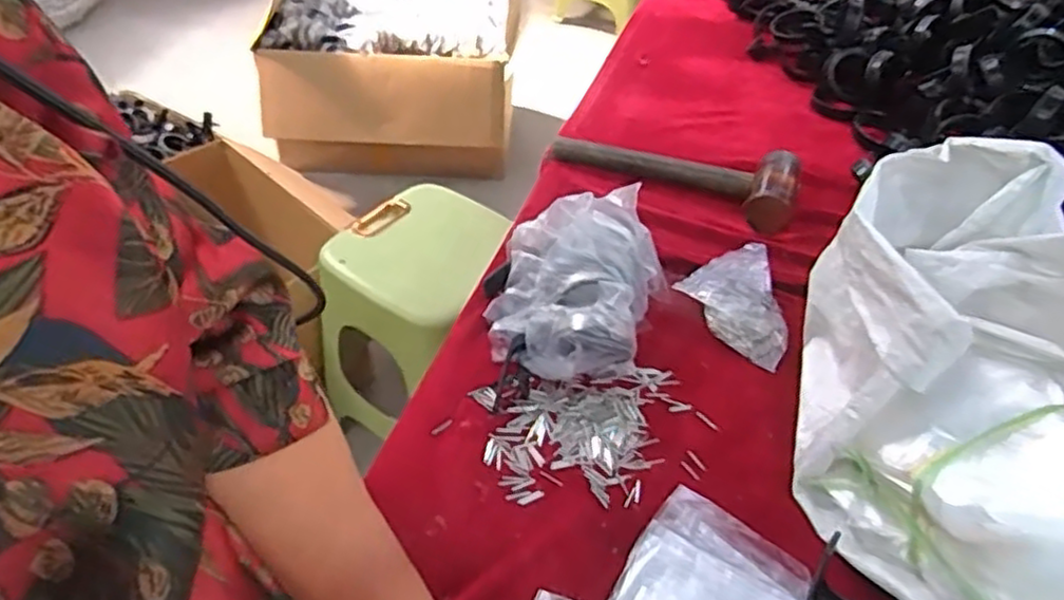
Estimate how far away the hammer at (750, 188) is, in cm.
85.3
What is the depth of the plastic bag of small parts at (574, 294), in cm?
65.9
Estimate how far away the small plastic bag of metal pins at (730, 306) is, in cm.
70.7
